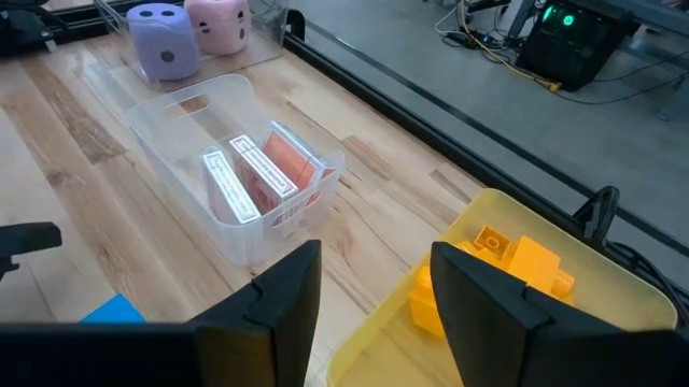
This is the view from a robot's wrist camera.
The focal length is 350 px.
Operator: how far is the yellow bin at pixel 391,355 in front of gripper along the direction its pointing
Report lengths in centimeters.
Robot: Approx. 14.0 cm.
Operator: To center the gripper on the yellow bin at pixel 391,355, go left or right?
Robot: Right.
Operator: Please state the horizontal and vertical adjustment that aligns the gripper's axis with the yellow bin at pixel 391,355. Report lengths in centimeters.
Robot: 3.0 cm to the right / 18.1 cm down.
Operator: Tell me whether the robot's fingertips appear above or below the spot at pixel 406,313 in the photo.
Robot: Above.
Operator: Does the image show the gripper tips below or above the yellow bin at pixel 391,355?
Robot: Above.
